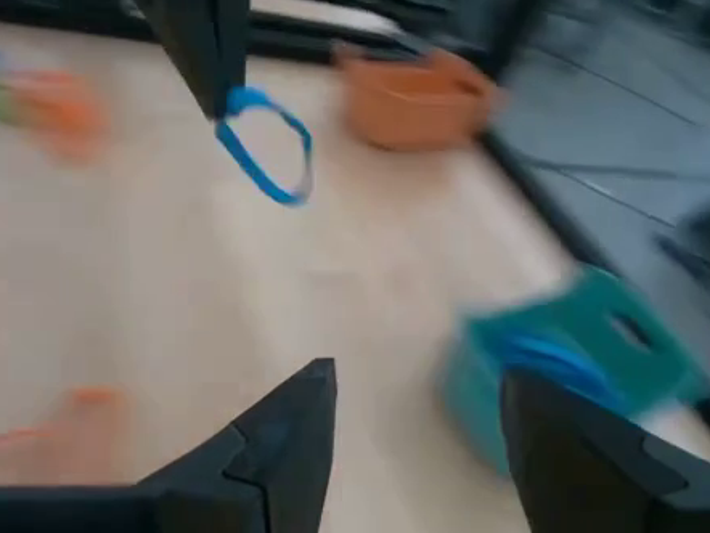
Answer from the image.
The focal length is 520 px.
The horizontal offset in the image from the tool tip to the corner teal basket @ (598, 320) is 152 mm to the right.
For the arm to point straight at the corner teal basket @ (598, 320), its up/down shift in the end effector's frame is 97 mm down.
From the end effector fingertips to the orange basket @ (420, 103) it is 403 mm.
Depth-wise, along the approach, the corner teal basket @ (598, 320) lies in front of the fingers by 244 mm.
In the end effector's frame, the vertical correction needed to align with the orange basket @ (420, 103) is 47 mm up.
